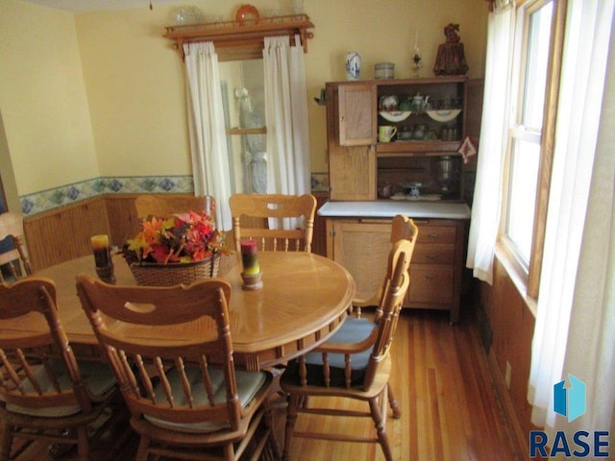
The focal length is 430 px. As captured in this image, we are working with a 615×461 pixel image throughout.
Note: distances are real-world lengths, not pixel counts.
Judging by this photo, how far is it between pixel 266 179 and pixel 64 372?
89.9 inches

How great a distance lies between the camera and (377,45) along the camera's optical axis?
3.28 meters

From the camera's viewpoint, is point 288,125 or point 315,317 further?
point 288,125

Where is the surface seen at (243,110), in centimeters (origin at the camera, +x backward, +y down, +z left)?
(-369, -102, 54)

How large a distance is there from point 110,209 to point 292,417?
308 centimetres

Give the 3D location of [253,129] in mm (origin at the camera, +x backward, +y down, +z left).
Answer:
(-3672, -859, 460)

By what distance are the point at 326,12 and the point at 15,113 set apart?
7.93 feet

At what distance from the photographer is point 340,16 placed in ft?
10.8

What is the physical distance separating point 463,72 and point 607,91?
228 centimetres

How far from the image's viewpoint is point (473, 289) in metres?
3.27

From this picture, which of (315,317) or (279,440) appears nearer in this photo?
(315,317)

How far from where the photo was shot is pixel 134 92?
381 cm

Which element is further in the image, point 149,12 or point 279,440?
point 149,12

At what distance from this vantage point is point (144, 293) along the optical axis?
1.22 meters

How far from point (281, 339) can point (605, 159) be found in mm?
1015

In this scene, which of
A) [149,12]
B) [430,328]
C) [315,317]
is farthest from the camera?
[149,12]

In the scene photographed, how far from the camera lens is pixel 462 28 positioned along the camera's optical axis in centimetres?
312

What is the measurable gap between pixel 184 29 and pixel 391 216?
225 centimetres

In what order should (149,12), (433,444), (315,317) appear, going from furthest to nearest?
(149,12)
(433,444)
(315,317)

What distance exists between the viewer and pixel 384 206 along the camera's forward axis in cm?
321

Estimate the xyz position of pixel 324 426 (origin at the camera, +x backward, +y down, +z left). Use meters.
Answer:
(-2.10, 0.95, -0.08)

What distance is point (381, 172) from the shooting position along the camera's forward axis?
137 inches

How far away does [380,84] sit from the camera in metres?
3.04
